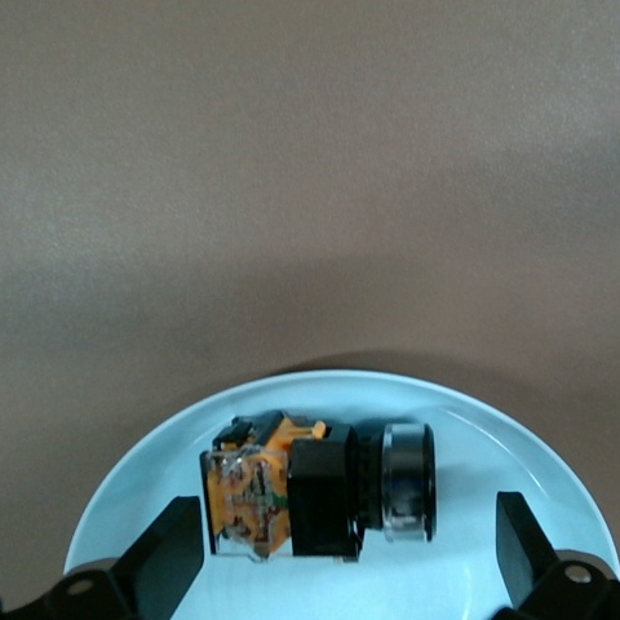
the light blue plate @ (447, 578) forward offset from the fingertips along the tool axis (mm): 14
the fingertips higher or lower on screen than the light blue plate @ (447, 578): higher
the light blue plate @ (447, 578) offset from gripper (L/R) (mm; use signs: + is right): +34
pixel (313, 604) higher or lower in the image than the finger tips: lower
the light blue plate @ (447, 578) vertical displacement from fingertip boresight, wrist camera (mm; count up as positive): -35
